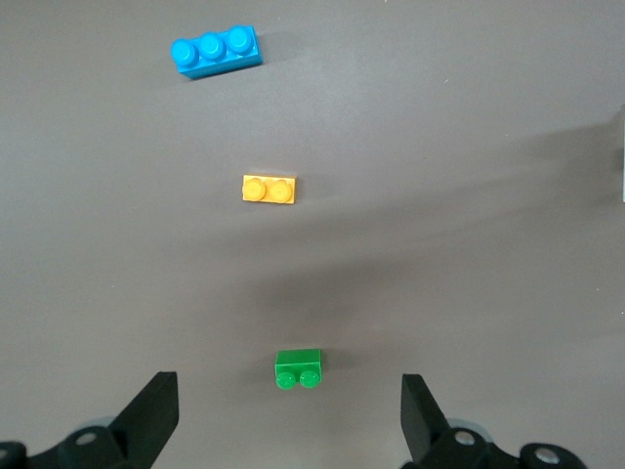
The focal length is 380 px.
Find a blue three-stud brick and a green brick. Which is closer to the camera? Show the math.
Blue three-stud brick: at (216, 54), depth ≈ 41.1 cm
Green brick: at (298, 369), depth ≈ 51.5 cm
Compare the depths: 41.1 < 51.5
Answer: blue three-stud brick
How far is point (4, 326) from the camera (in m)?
0.54
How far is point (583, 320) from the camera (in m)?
0.54
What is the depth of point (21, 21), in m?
0.45
